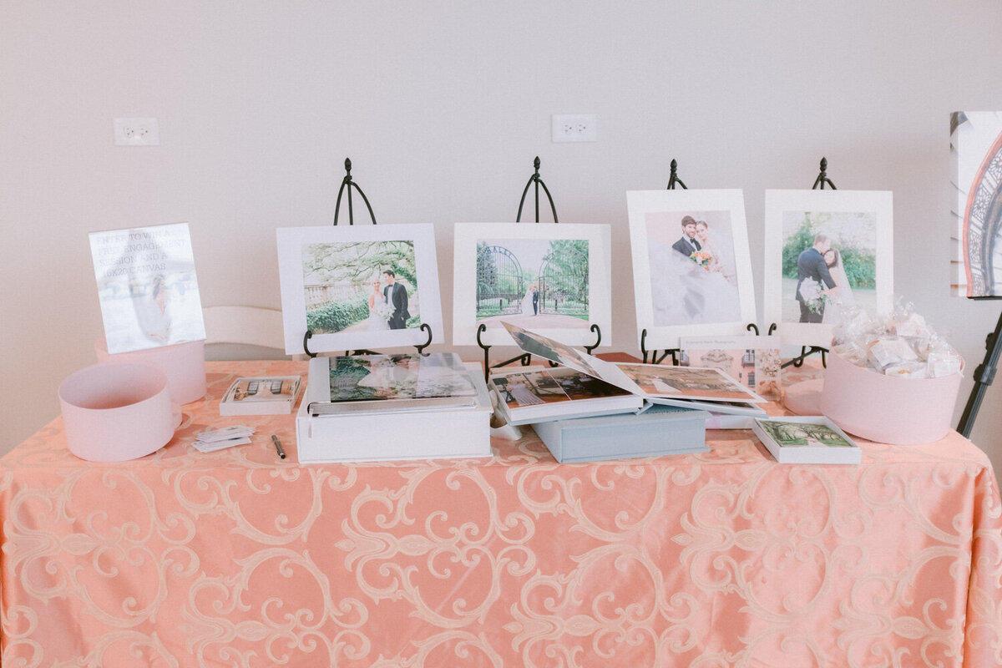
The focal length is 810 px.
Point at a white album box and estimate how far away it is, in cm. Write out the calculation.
Location: (397, 432)
Endpoints: (297, 442), (488, 425)
Size in the image = √((488 - 297)² + (442 - 425)²) = 192 px
Real size ≈ 35.4 cm
Distance = focal length · real size / size in the image = 810 · 35.4 / 192 = 149.3 cm
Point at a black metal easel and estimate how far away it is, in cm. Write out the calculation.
Location: (519, 220)
Endpoints: (521, 363), (537, 155)
Size in the image = √((537 - 521)² + (363 - 155)²) = 209 px
Real size ≈ 52.7 cm
Distance = focal length · real size / size in the image = 810 · 52.7 / 209 = 204.2 cm
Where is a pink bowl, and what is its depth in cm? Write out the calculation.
Location: (888, 403)
Endpoints: (822, 392), (952, 415)
Size in the image = √((952 - 822)² + (415 - 392)²) = 132 px
Real size ≈ 25.0 cm
Distance = focal length · real size / size in the image = 810 · 25.0 / 132 = 153.4 cm
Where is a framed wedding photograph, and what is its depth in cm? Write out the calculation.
Location: (357, 285)
Endpoints: (281, 287), (437, 284)
Size in the image = √((437 - 281)² + (287 - 284)²) = 156 px
Real size ≈ 35.2 cm
Distance = focal length · real size / size in the image = 810 · 35.2 / 156 = 182.8 cm
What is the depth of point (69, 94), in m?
2.194
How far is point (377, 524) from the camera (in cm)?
146.4
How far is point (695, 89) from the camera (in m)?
2.225
